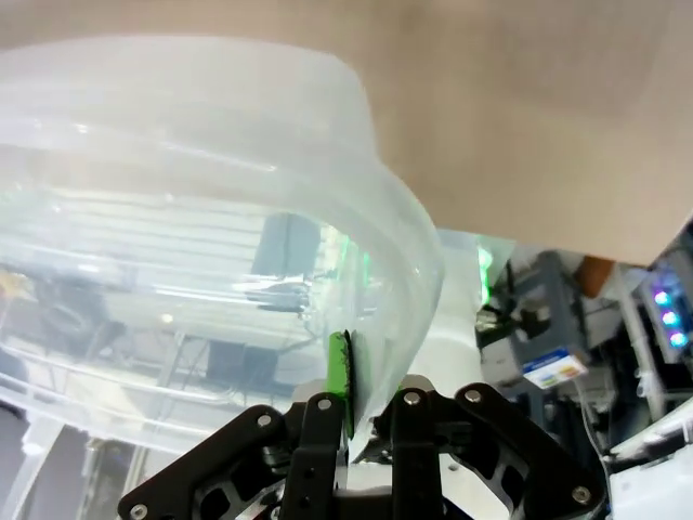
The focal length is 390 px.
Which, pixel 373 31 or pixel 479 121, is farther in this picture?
pixel 479 121

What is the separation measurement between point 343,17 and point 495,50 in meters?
0.088

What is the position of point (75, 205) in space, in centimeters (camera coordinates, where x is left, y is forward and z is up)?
(20.9, 25.0, 4.9)

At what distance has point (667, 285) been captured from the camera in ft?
4.503

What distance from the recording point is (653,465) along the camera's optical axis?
3.008 feet

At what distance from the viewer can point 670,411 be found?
3.289 ft

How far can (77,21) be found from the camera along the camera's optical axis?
17.9cm

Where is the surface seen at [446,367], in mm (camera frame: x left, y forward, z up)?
(-90, 342, -90)

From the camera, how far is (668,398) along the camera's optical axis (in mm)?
1054

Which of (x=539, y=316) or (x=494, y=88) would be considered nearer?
(x=494, y=88)

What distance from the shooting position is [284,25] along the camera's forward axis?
192 mm

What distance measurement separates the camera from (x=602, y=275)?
1.452 metres

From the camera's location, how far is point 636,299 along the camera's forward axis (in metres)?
1.567

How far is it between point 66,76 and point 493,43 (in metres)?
0.287

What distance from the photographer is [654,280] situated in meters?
1.459

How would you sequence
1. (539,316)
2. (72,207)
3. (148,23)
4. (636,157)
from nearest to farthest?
(148,23)
(636,157)
(72,207)
(539,316)

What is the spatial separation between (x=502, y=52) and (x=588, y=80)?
61mm

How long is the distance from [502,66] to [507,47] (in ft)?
0.042

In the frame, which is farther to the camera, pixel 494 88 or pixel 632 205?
pixel 632 205

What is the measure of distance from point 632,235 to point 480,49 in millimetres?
218

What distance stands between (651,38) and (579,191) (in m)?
0.129

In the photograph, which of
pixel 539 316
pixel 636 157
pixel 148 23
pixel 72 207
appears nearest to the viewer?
pixel 148 23

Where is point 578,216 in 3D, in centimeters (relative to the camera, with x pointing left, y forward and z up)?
(-18.4, 27.3, 4.1)
